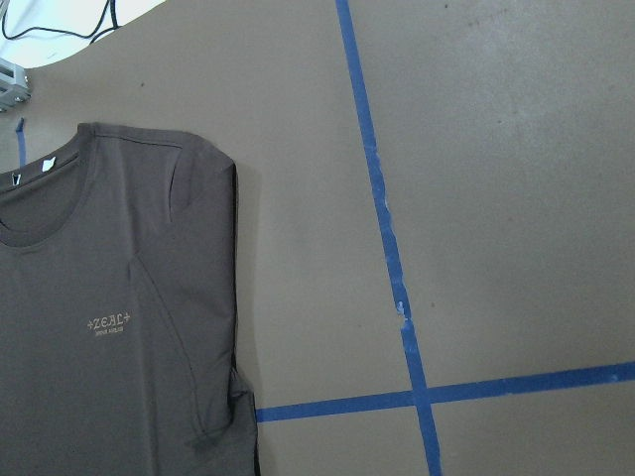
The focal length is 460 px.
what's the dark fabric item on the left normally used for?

Wearing on the upper body

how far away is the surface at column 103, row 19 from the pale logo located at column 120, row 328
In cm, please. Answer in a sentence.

The distance is about 48.1cm.

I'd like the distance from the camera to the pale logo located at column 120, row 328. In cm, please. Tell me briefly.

Approximately 42.2cm.

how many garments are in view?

One

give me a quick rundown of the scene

A dark grey T-shirt with a small tan print on its chest lies on the left side of a plain beige-grey surface. Blue lines of tape run across the surface and cross near the lower middle. In the top-left corner there's a dark cable over a bright white area and part of a grey metallic object.

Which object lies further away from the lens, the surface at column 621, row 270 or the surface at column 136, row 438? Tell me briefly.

Farther: the surface at column 136, row 438

